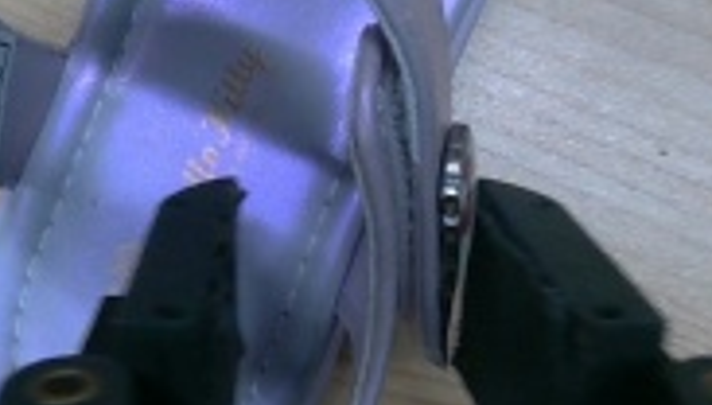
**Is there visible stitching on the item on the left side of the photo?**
Yes, a line of stitching runs along its edge.

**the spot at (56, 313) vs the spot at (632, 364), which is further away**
The spot at (56, 313).

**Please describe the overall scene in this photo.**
A shiny, purple-toned sandal with stitched edges and faint gold lettering on its insole rests on a pale surface with a wood-like grain. The two dark jaws of a gripper are positioned on either side of its strap, which carries a metallic piece. The image is somewhat blurry.

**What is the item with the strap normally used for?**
It is a sandal, which is normally worn on the foot to protect it while walking.

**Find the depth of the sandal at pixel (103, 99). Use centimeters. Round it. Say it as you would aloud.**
Eleven centimetres.

